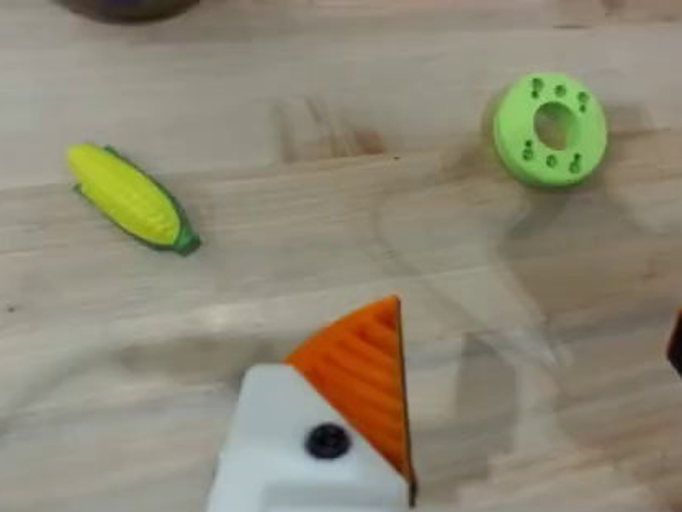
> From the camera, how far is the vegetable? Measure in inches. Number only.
14.2
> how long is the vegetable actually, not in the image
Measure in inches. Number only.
3.8
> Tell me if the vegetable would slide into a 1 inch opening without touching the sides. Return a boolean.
False
